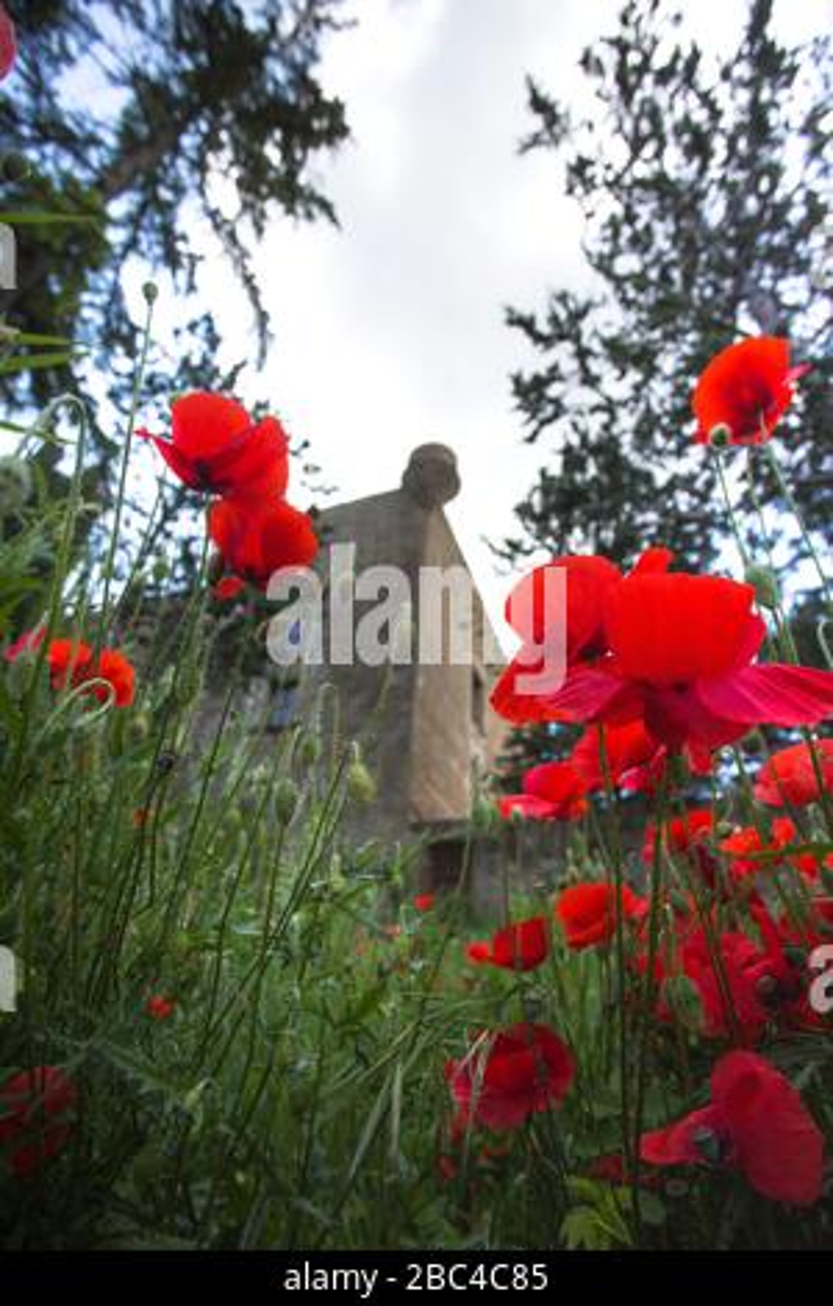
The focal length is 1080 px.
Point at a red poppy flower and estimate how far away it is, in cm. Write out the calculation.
Location: (559, 629)
Edges: (501, 715), (653, 548)
Size in the image = sqrt((653 - 501)**2 + (715 - 548)**2) = 226 px
Physical size ~ 6.5 cm
Distance = focal length * physical size / size in the image = 1080 * 6.5 / 226 = 31.1 cm
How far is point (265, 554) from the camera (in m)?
0.41
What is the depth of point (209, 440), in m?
0.39
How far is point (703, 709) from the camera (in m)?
0.29
